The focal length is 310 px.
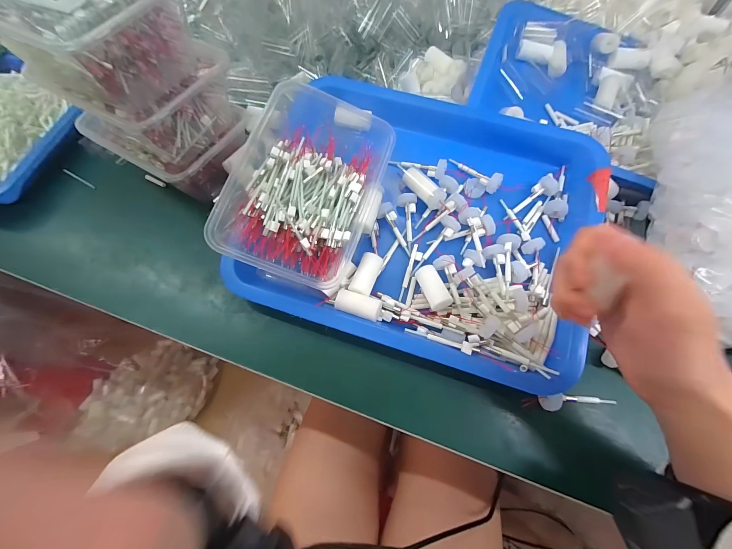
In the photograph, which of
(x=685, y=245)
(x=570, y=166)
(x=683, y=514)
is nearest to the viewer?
(x=683, y=514)

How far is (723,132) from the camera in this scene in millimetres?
289

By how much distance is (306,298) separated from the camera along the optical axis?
29.3 cm

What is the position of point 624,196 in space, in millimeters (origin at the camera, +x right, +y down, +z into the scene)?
(293, -88, 349)

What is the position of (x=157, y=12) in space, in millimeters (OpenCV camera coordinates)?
(-183, -230, 271)

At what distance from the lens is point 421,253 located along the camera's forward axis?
1.014 ft

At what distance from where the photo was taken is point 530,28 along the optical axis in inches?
15.45

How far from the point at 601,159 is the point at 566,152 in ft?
0.105

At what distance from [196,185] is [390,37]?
1.201 feet

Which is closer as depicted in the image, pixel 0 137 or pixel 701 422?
pixel 701 422

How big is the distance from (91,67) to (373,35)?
388 mm

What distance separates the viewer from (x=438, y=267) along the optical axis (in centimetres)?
29.8

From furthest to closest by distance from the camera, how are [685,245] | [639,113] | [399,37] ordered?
[399,37] > [639,113] > [685,245]

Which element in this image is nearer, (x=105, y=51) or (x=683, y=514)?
(x=683, y=514)

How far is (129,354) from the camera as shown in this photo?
34.12 inches

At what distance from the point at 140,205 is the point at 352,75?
0.336m

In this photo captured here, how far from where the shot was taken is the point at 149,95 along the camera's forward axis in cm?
28.6

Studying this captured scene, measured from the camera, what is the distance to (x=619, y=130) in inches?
13.96

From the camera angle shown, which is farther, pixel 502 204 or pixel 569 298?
pixel 502 204

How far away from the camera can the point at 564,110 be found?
0.381 metres

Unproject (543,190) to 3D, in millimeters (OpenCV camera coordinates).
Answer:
(183, -86, 317)

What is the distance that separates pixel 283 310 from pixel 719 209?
0.384 meters

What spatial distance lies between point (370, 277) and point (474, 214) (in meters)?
0.122
